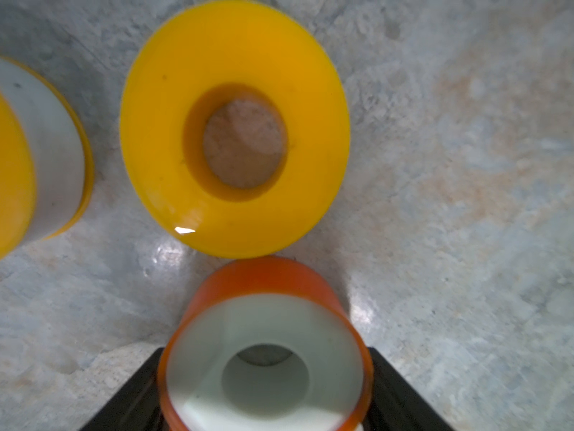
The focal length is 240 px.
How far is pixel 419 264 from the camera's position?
0.11m

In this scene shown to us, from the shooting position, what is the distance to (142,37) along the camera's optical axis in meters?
0.08

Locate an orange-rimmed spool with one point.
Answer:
(265, 309)

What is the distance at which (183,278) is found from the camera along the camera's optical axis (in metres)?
0.10

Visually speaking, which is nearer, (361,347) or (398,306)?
(361,347)

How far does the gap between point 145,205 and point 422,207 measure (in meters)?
0.10

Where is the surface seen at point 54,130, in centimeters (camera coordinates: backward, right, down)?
(-7.1, -7.5, -2.6)

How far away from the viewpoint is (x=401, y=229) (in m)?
0.10

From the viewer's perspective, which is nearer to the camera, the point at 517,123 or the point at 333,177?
the point at 333,177

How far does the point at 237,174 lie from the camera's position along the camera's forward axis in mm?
91

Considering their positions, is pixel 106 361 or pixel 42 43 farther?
pixel 106 361

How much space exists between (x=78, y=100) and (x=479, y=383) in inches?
8.34

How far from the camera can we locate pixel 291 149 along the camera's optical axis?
0.07 m

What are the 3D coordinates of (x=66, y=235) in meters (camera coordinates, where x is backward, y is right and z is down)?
(-0.092, -0.091, 0.008)

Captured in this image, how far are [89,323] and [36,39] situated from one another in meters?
0.11

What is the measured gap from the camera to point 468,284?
0.11 m

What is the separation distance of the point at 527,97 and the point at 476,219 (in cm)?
4.4

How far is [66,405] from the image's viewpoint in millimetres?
112
